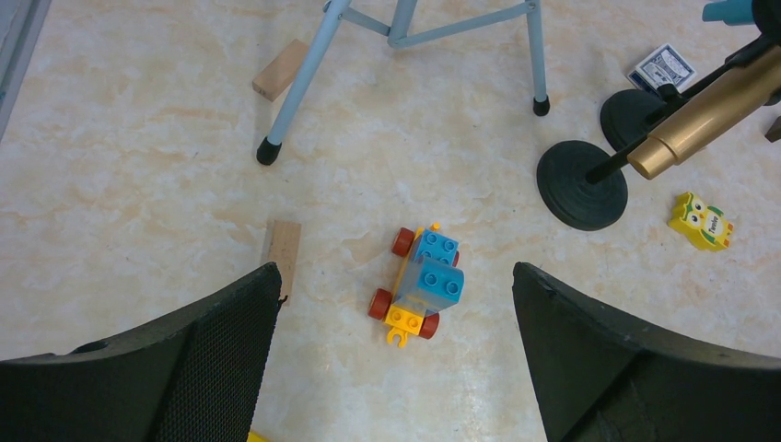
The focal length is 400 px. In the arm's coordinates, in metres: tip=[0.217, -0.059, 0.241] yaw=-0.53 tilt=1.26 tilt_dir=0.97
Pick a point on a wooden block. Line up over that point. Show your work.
Wooden block: pixel (274, 78)
Where the gripper would land: (341, 334)
Gap right in the picture ≈ -0.086 m
Gap up in the picture ≈ 0.253 m
Picture right, in the arm's axes = (cos(yaw), sin(yaw)) = (cos(-0.53), sin(-0.53)) = (0.863, -0.506)
Picture up, in the arm's axes = (-sin(yaw), cos(yaw)) = (0.506, 0.863)
Move = gap right * picture right + gap up * picture up = -0.086 * (0.863, -0.506) + 0.253 * (0.506, 0.863) = (0.054, 0.262) m
Target = tip + move = (0.217, -0.059) + (0.054, 0.262) = (0.271, 0.203) m
Length of the move = sqrt(0.054^2 + 0.262^2) = 0.268 m
Lined up to begin with (within 0.02 m)? 0.268 >= 0.02, so no
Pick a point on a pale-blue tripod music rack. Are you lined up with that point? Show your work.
Pale-blue tripod music rack: pixel (318, 48)
Where the gripper would land: (341, 334)
Gap right in the picture ≈ -0.042 m
Gap up in the picture ≈ 0.211 m
Picture right, in the arm's axes = (cos(yaw), sin(yaw)) = (cos(-0.53), sin(-0.53)) = (0.863, -0.506)
Picture up, in the arm's axes = (-sin(yaw), cos(yaw)) = (0.506, 0.863)
Move = gap right * picture right + gap up * picture up = -0.042 * (0.863, -0.506) + 0.211 * (0.506, 0.863) = (0.071, 0.203) m
Target = tip + move = (0.217, -0.059) + (0.071, 0.203) = (0.288, 0.144) m
Length of the move = sqrt(0.071^2 + 0.203^2) = 0.215 m
Lined up (within 0.02 m)? 0.215 >= 0.02, so no
